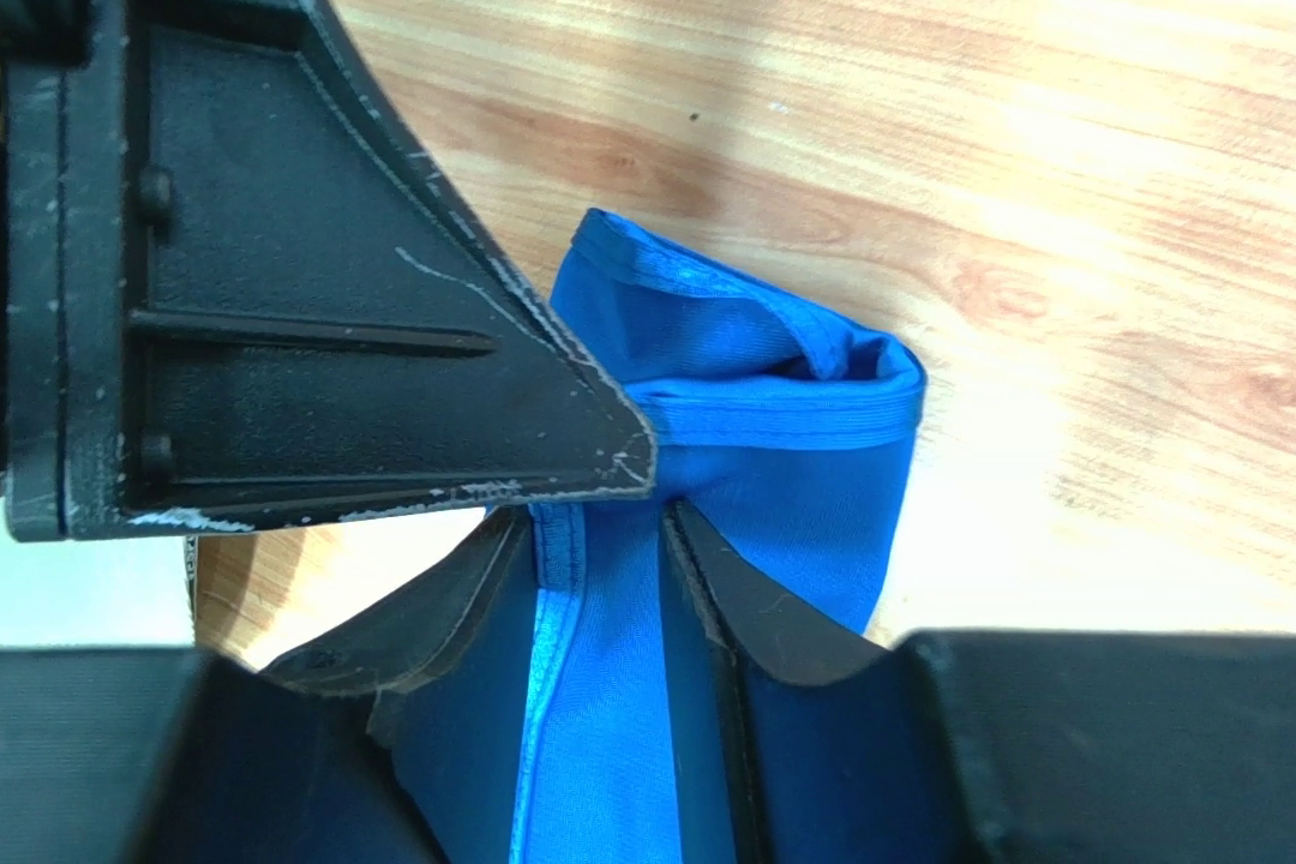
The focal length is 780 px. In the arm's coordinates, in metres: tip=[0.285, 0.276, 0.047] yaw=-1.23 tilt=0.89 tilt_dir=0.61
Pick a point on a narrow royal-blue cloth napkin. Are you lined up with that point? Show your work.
Narrow royal-blue cloth napkin: pixel (759, 415)
Spot straight below the gripper: (599, 515)
Gap right in the image ≈ 0.031 m
Gap up in the image ≈ 0.020 m
Image right, in the arm's axes = (cos(yaw), sin(yaw)) = (cos(-1.23), sin(-1.23)) = (0.334, -0.942)
Image up, in the arm's axes = (-sin(yaw), cos(yaw)) = (0.942, 0.334)
Move = gap right × image right + gap up × image up = 0.031 × (0.334, -0.942) + 0.020 × (0.942, 0.334) = (0.029, -0.023) m
New position = tip + move = (0.285, 0.276) + (0.029, -0.023) = (0.314, 0.253) m
Distance to move = √(0.029² + (-0.023)²) = 0.037 m
Lined up (within 0.02 m)? 0.037 ≥ 0.02, so no
